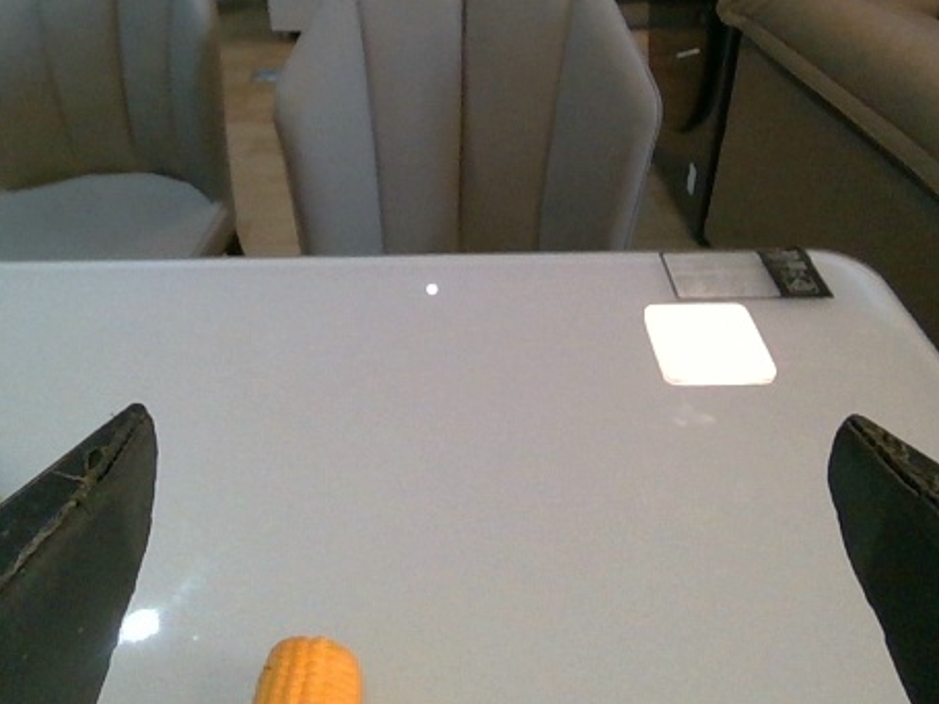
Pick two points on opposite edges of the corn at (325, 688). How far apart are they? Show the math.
True span: about 4.9 cm
Opposite edges: (256, 688), (363, 688)
Span in the image = 363 - 256 = 107 px
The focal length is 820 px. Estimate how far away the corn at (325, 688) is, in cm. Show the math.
Depth = focal length * true span / span in the image = 820 * 4.9 / 107 = 37.6 cm
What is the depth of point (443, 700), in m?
0.42
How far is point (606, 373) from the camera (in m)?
0.65
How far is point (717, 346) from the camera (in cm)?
67.8
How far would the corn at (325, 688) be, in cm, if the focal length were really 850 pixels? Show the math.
Depth = focal length * true span / span in the image = 850 * 4.9 / 107 = 38.9 cm
